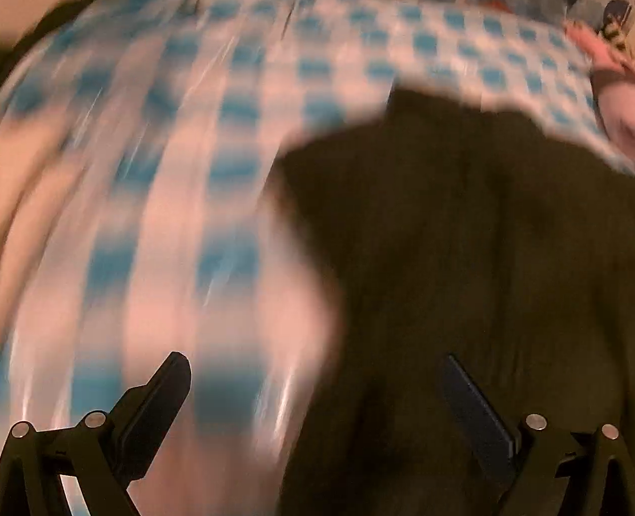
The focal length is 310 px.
Question: Less than 200 mm between the lens and the spot at <135, 396>? Reply YES or NO.
Answer: YES

Question: What depth does the camera see the spot at <136, 360> at?
Answer: 185 mm or so.

Question: What's the camera depth reading for the spot at <129, 32>?
Answer: Roughly 311 mm.

Question: How far off is the spot at <295, 76> from whoever took this picture?
Answer: About 406 mm.

